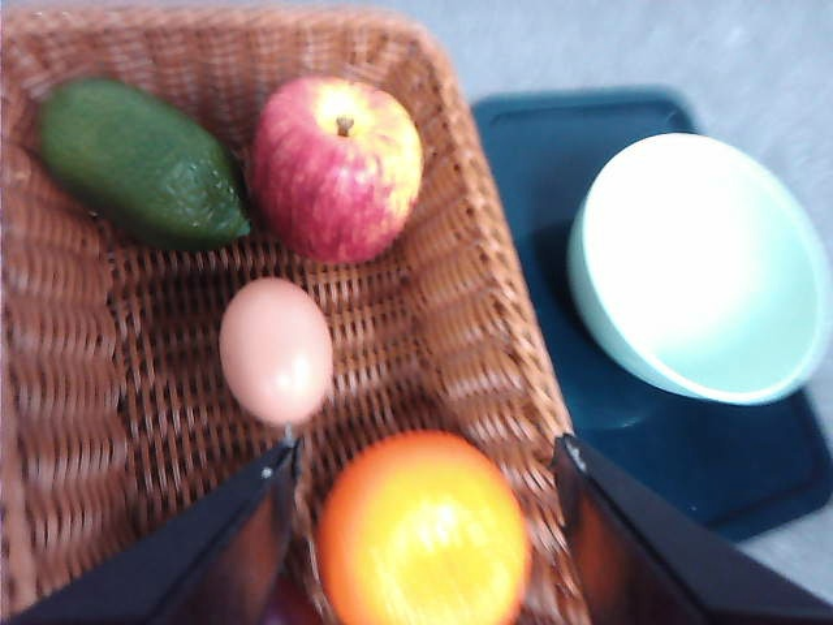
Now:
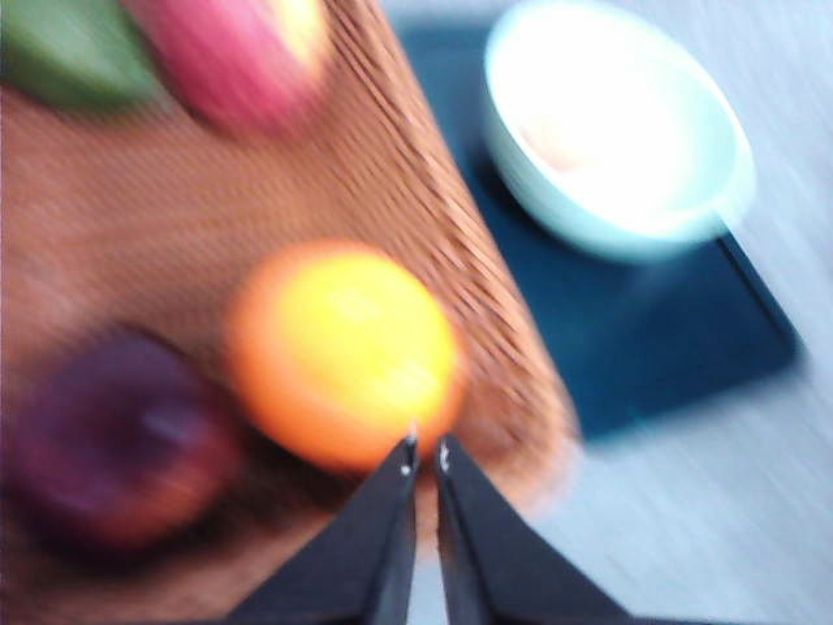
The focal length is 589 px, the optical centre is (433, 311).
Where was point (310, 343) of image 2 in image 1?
[396, 563]
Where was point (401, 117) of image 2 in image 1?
[486, 276]
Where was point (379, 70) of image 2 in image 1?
[467, 217]
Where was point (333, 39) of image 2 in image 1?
[419, 158]
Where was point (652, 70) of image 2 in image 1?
[739, 184]
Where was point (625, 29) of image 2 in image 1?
[719, 142]
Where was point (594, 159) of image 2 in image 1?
[663, 264]
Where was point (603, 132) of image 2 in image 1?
[676, 236]
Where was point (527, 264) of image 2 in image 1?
[585, 384]
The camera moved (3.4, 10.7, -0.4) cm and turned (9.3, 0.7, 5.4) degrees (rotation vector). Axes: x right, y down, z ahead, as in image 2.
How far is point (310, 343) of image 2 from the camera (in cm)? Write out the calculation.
Same point in image 1: (396, 563)
Lens distortion: small
With the camera's turn undone = (396, 563) rotated by (-9.3, -0.7, -5.4) degrees = (416, 689)
Parallax in y = 689 - 343 = 346 px
Pixels from centre = 689 - 311 = 378 px
Depth = (focal length · move down - pixels from centre · move ahead) / parallax = (589 · 10.7 - 378 · (-0.4)) / 346 = (6302.3 - (-151.2)) / 346 = 6453.5 / 346 = 18.7 cm
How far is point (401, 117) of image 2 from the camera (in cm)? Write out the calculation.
Same point in image 1: (486, 276)
Lens distortion: small
With the camera's turn undone = (486, 276) rotated by (-9.3, -0.7, -5.4) degrees = (480, 367)
Parallax in y = 367 - 117 = 250 px
Pixels from centre = 367 - 311 = 56 px
Depth = (focal length · move down - pixels from centre · move ahead) / parallax = (589 · 10.7 - 56 · (-0.4)) / 250 = (6302.3 - (-22.4)) / 250 = 6324.7 / 250 = 25.3 cm
